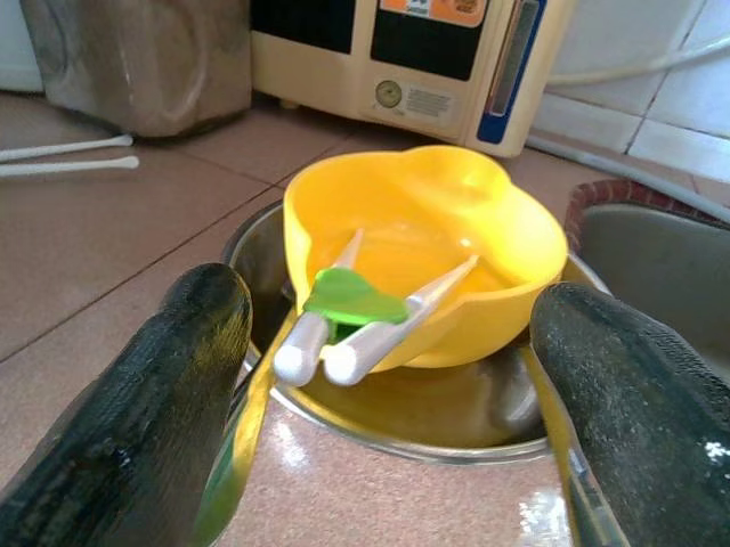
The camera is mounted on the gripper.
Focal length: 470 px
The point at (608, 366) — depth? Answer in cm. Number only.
7.3
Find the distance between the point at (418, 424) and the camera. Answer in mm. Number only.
152
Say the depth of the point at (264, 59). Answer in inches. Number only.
14.0
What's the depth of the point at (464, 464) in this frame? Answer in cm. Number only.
13.1
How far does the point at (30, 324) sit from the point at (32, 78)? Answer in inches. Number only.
9.9
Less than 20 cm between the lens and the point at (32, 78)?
no
